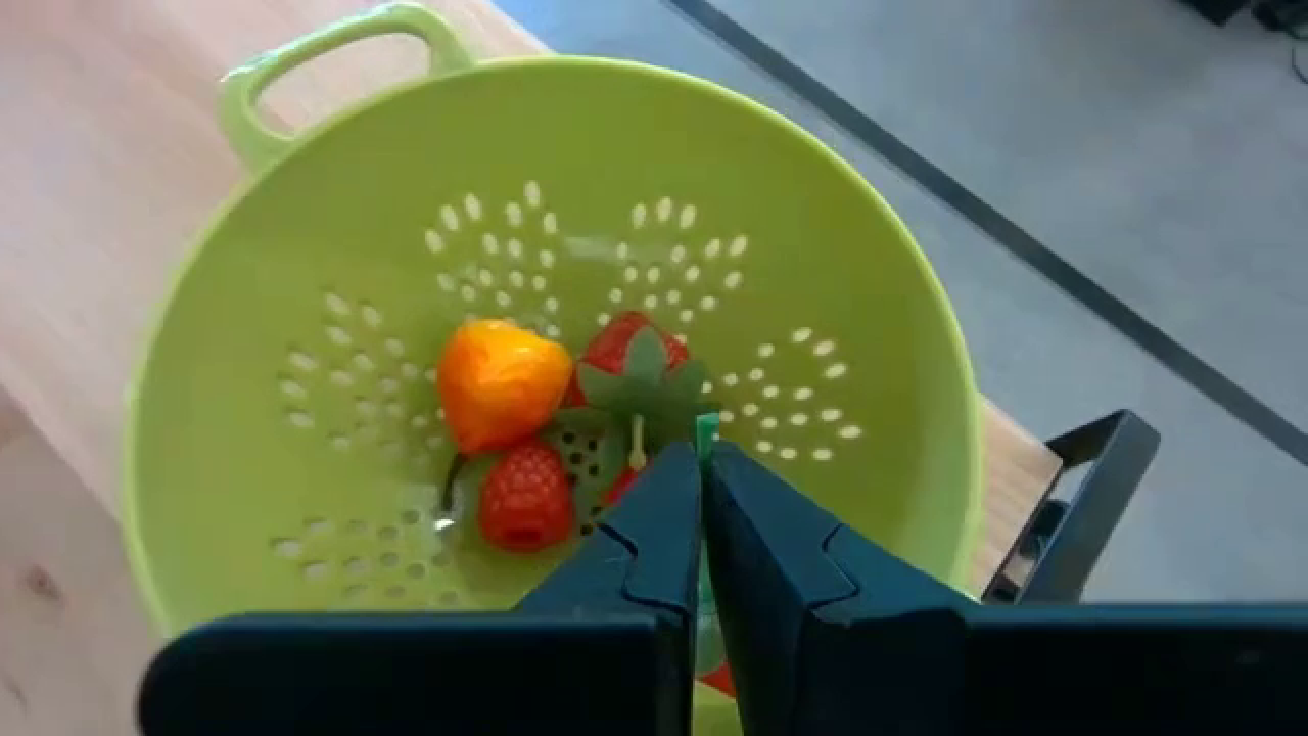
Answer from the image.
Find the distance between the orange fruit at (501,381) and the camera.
The distance from the camera to the orange fruit at (501,381) is 15.4 centimetres.

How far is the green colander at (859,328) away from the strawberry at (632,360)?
The distance separating the green colander at (859,328) and the strawberry at (632,360) is roughly 5.4 centimetres.

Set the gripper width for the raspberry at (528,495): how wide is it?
The raspberry at (528,495) has a width of 2.0 centimetres.

